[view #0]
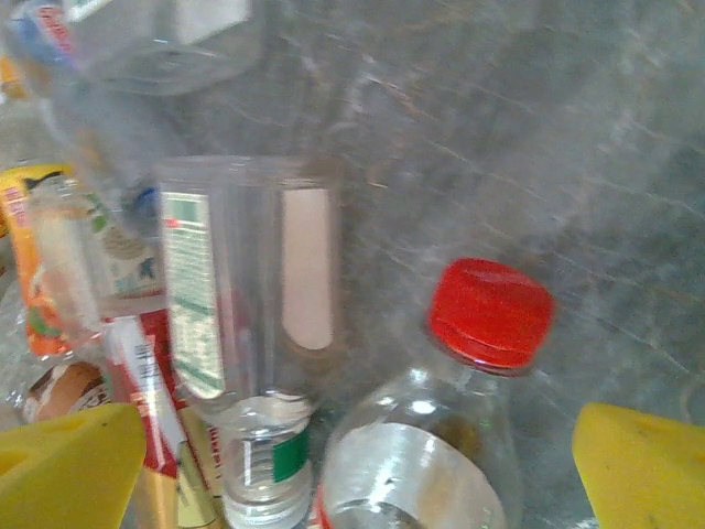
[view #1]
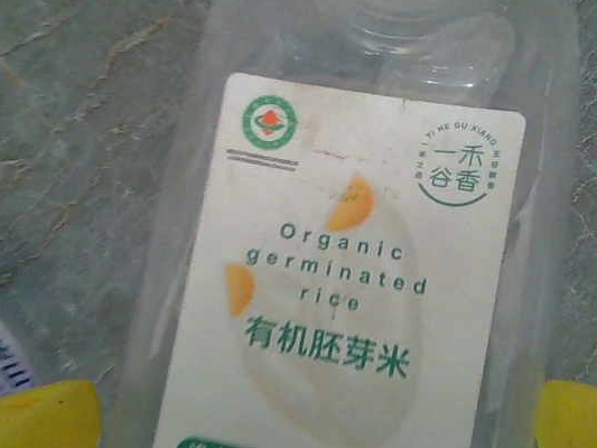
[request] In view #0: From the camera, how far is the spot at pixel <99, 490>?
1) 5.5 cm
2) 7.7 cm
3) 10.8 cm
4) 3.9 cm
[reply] 2
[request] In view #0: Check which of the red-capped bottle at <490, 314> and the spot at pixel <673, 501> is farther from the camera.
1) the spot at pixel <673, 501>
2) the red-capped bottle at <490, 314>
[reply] 2
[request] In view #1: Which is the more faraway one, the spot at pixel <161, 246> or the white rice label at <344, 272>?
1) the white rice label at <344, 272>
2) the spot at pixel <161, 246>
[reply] 2
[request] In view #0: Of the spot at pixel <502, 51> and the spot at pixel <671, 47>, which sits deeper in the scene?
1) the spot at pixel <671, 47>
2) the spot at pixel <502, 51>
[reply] 2
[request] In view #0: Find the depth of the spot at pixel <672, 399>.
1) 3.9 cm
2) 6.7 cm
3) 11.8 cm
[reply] 3
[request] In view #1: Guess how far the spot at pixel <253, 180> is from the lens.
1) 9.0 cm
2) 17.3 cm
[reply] 1
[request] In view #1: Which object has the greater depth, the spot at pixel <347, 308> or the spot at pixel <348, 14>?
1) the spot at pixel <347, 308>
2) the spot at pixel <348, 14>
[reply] 2
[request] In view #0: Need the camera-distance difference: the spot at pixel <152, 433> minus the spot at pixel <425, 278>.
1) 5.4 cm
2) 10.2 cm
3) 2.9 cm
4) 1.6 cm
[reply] 3
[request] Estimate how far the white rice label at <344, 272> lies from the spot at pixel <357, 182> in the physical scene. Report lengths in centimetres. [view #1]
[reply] 1.8 cm
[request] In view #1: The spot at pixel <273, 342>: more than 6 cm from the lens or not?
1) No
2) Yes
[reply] 2
